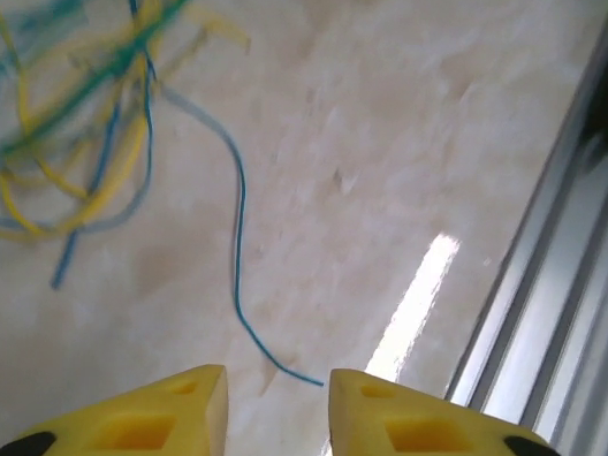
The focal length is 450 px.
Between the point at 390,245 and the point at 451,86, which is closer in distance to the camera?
the point at 390,245

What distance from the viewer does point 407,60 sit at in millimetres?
288

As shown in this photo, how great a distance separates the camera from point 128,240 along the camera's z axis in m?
0.23

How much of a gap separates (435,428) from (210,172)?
197 mm

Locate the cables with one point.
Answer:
[98, 93]

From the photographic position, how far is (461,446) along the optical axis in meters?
0.07

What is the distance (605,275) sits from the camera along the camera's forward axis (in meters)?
0.28

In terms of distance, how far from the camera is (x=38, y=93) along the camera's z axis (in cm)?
23.8

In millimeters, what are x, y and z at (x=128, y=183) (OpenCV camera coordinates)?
(-94, -24, 236)

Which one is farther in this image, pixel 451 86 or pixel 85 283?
pixel 451 86

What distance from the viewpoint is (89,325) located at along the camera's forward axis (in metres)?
0.21

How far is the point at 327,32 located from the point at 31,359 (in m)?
0.25

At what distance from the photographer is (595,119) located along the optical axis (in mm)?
304

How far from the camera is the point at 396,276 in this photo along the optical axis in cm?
25.2

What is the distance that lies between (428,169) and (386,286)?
0.07m

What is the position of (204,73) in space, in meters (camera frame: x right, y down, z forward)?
(-0.058, -0.090, 0.260)

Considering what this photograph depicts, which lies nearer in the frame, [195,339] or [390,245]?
[195,339]

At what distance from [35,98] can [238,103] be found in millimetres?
112
